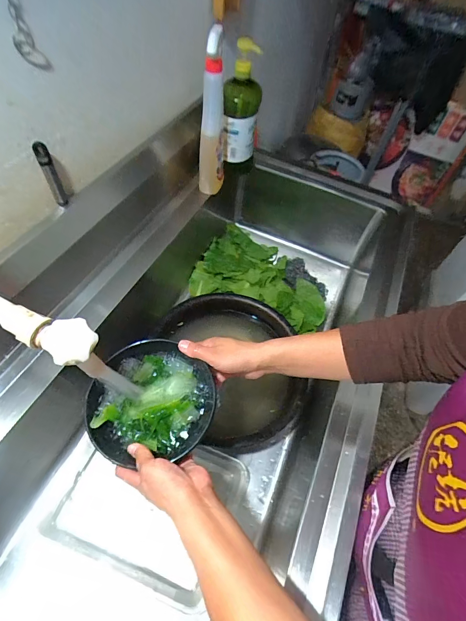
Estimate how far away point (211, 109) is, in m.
0.66
